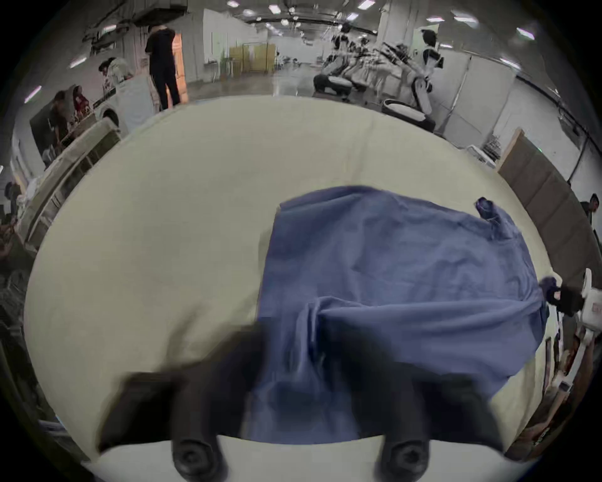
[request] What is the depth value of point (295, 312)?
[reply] 0.141 m
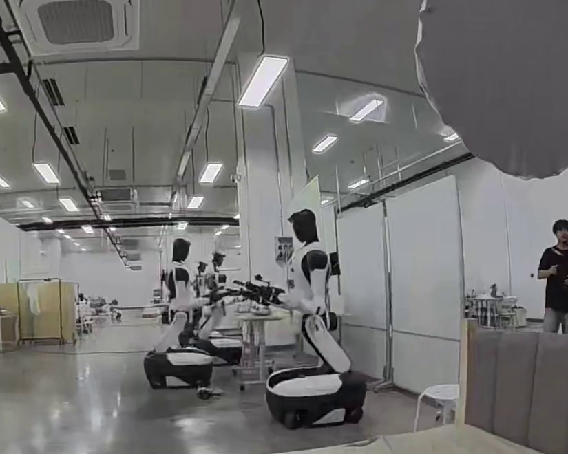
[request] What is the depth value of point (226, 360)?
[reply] 4.781 m
